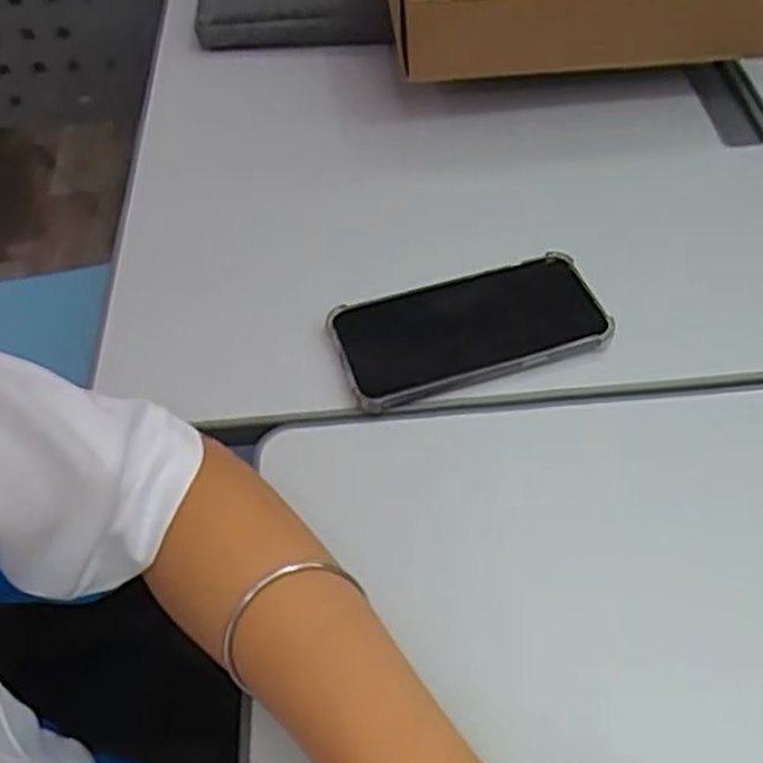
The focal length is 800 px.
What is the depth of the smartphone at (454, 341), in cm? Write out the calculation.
Edges: (341, 363), (596, 299)
Real size parallel to the image plane ≈ 16.2 cm
Size in pixels = √((596 - 341)² + (363 - 299)²) = 263 px
Distance from the camera = focal length × real size / size in pixels = 800 × 16.2 / 263 = 49.3 cm
